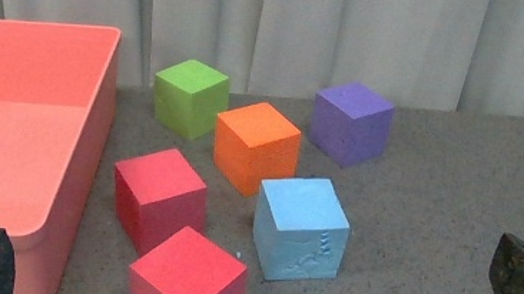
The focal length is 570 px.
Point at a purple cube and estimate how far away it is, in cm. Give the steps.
Pixel: (350, 121)
Opposite edges: (343, 166), (358, 84)
Apparent size = √((358 - 343)² + (166 - 84)²) = 83 px
Real size ≈ 9.1 cm
Distance = focal length × real size / apparent size = 570 × 9.1 / 83 = 62.5 cm
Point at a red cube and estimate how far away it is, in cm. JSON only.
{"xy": [188, 286], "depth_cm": 37.7}
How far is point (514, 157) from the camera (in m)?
0.645
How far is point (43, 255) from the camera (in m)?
0.377
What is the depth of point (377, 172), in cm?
60.0
